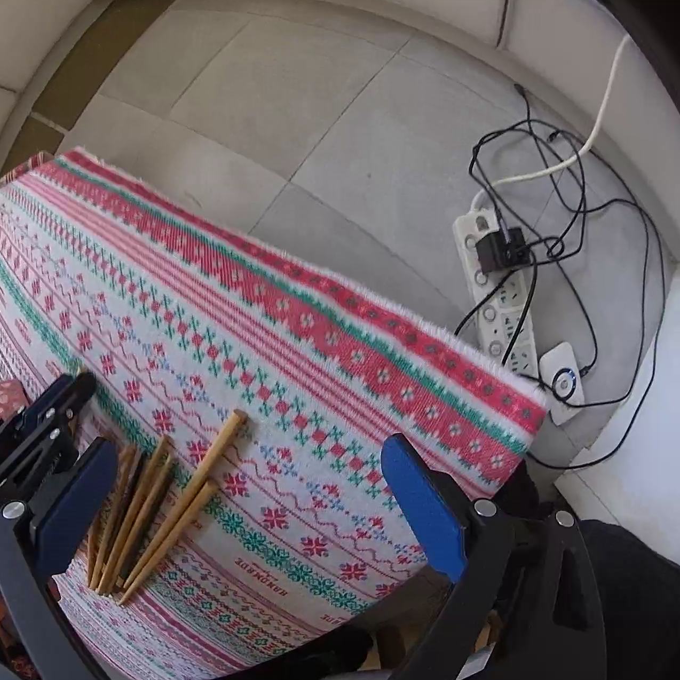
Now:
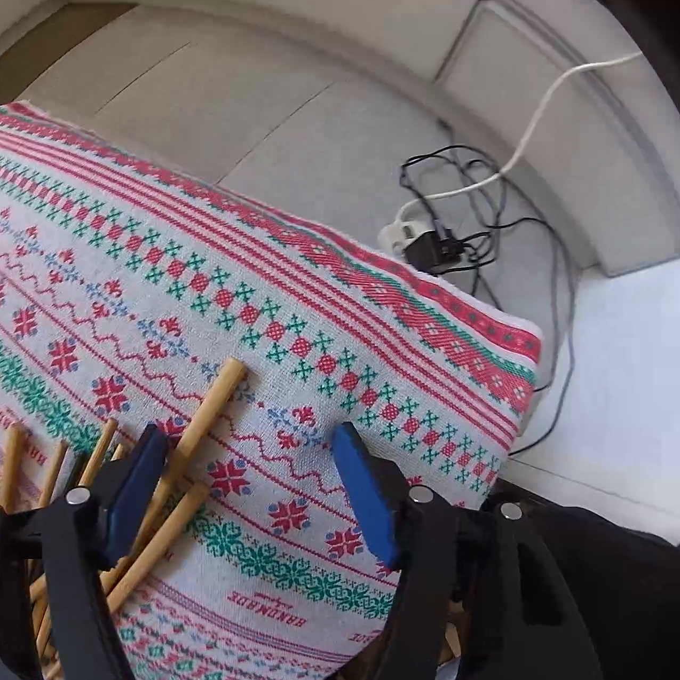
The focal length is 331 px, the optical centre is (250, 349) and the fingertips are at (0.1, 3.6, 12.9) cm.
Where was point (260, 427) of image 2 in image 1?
[255, 456]
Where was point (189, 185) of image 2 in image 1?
[206, 260]
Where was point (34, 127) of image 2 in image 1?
[89, 190]
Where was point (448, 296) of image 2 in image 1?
[445, 353]
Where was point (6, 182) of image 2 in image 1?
[75, 249]
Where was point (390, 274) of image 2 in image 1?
[383, 333]
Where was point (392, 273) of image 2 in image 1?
[386, 332]
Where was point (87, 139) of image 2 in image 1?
[133, 201]
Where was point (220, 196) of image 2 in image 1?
[232, 267]
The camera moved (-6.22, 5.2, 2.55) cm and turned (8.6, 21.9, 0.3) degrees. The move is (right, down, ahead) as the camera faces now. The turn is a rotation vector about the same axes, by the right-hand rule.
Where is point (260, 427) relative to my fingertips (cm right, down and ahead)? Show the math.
In image 1: (255, 456)
Lens distortion: small
With the camera's turn undone = (255, 456) rotated by (-8.6, -21.9, -0.3) degrees = (119, 526)
Disparity in x = 119 − 260 = -141 px
Pixels from centre = 119 − 250 = -131 px
Depth = (focal length × move right − pixels from centre × move ahead) ÷ disparity = (331 × (-6.22) − (-131) × 2.55) ÷ (-141) = (-2058.82 − (-334.05)) ÷ (-141) = -1724.77 ÷ (-141) = 12.2 cm
Right of the camera = (x − centre x) × depth ÷ focal length = (260 − 250) × 12.2 ÷ 331 = 0.4 cm
Down from the camera = (y − centre y) × depth ÷ focal length = (427 − 349) × 12.2 ÷ 331 = 2.9 cm
Offset = (right, down, depth) − fingertips = (0.4, 2.9, 12.2) − (0.1, 3.6, 12.9) = (0.3, -0.7, -0.7) cm
Between the fingers? yes
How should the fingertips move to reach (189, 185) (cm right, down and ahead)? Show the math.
In image 1: (206, 260)
Lens distortion: noticeable, but triangulation still works here
With the camera's turn undone = (206, 260) rotated by (-8.6, -21.9, -0.3) degrees = (66, 304)
Disparity in x = 66 − 189 = -123 px
Pixels from centre = 66 − 250 = -184 px
Depth = (focal length × move right − pixels from centre × move ahead) ÷ disparity = (331 × (-6.22) − (-184) × 2.55) ÷ (-123) = (-2058.82 − (-469.2)) ÷ (-123) = -1589.62 ÷ (-123) = 12.9 cm
Right of the camera ≈ -2.6 cm
Down from the camera ≈ -7.1 cm
Offset = (right, down, depth) − fingertips = (-2.6, -7.1, 12.9) − (0.1, 3.6, 12.9) = (-2.7, -10.7, 0.0) cm
Between the fingers? no
